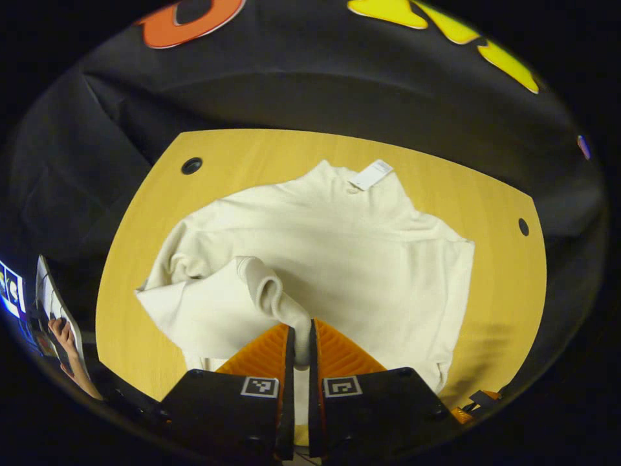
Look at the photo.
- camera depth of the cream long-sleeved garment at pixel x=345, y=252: 28.1 centimetres
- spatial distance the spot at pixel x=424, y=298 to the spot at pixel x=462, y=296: 8.4 centimetres
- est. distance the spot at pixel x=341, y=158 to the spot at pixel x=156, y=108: 49.5 centimetres
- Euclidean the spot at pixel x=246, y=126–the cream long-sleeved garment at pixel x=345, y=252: 37.7 centimetres
